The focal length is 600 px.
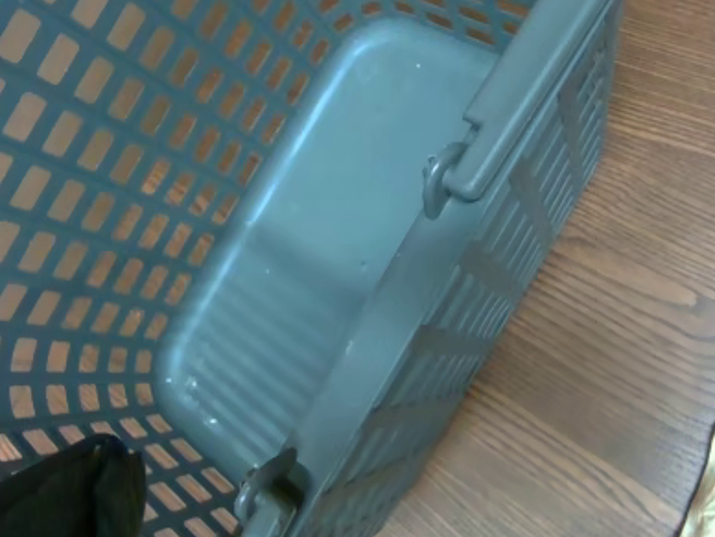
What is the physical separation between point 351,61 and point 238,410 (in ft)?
0.945

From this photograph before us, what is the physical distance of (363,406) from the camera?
0.514ft

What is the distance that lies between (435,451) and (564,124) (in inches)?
10.41

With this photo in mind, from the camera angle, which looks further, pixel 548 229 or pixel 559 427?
pixel 559 427

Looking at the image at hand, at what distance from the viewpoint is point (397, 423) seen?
251mm

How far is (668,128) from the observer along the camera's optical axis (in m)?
0.386

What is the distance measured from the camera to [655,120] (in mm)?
390

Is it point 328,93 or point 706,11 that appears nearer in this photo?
point 706,11

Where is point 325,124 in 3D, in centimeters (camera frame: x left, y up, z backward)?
(2.5, 11.5, -48.5)

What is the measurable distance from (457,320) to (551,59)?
0.129m

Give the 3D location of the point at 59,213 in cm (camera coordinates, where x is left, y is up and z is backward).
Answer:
(18.0, 3.4, -38.4)

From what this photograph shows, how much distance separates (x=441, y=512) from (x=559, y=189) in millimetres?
241

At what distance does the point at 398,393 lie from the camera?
0.739 feet

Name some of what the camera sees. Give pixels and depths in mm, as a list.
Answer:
- grey plastic basket [386,298]: 158 mm

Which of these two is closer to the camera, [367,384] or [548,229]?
[367,384]

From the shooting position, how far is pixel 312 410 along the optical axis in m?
0.162

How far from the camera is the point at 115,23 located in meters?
0.351

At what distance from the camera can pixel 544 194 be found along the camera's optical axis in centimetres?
26.5
